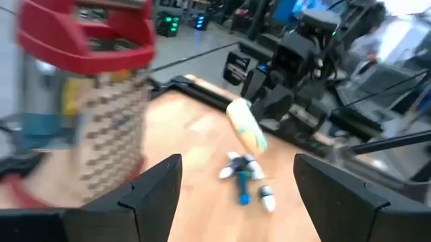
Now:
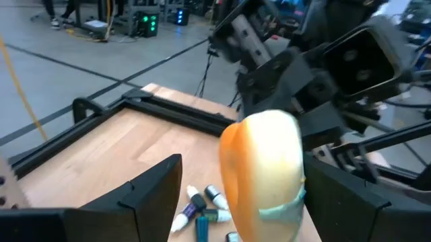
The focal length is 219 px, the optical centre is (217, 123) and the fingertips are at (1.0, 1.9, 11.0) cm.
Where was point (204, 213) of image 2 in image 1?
[244, 170]
